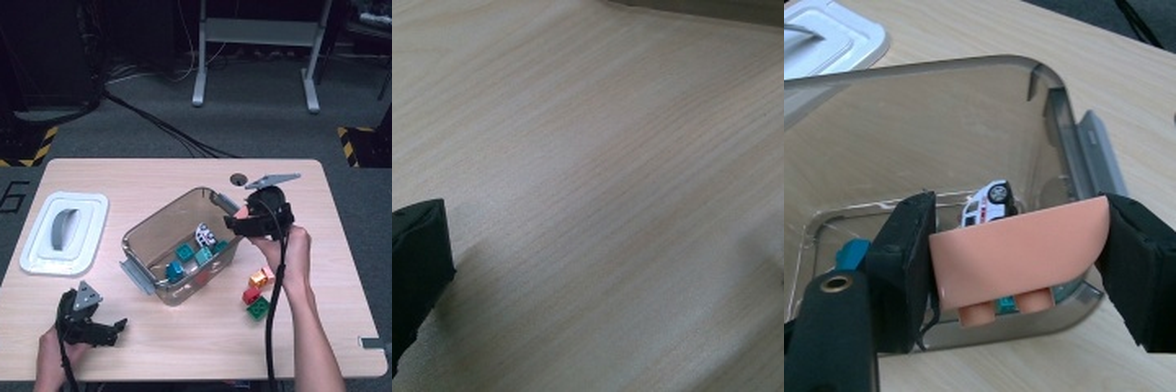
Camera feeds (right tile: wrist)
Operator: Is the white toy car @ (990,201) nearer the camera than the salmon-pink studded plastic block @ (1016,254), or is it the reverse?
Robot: The salmon-pink studded plastic block.
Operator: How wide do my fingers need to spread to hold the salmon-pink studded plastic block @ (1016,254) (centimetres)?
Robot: 2.5 cm.
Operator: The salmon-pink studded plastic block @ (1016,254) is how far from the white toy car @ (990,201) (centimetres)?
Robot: 17.4 cm.
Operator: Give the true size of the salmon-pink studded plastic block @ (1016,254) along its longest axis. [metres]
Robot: 0.044 m.
